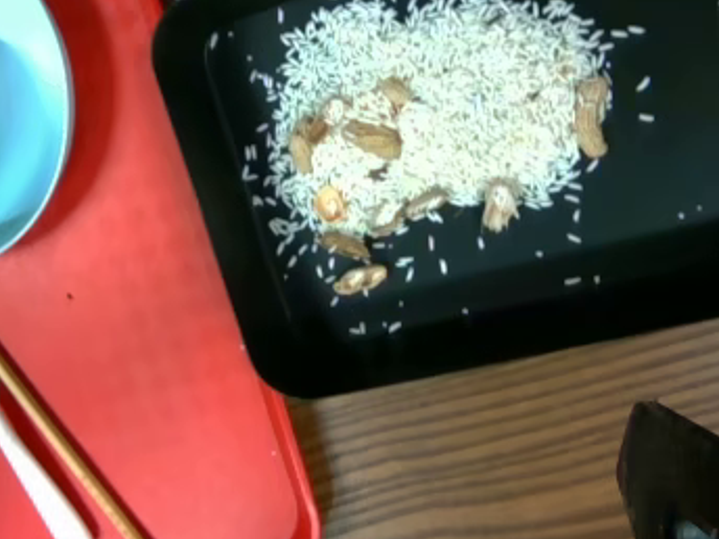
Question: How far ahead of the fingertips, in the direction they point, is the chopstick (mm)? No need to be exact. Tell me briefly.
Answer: 222 millimeters or so.

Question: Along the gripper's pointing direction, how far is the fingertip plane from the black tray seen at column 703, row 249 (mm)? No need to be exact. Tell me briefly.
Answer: Still 184 millimeters.

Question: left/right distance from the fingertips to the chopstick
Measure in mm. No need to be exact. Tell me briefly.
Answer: 149 millimeters to the left.

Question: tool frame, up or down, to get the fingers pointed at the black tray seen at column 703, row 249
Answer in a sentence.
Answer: Move the gripper down.

